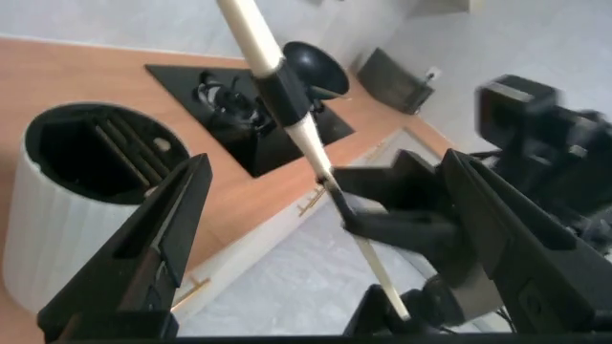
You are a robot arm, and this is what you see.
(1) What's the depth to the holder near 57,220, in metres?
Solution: About 0.232 m.
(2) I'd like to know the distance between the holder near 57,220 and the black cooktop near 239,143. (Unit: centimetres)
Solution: About 51.0 cm.
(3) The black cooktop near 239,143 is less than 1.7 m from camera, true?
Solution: Yes.
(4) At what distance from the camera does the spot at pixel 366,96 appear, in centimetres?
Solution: About 170.4 cm.
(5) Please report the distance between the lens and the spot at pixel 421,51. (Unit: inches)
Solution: About 72.5 in.
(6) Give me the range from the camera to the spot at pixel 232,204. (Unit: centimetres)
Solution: About 57.8 cm.
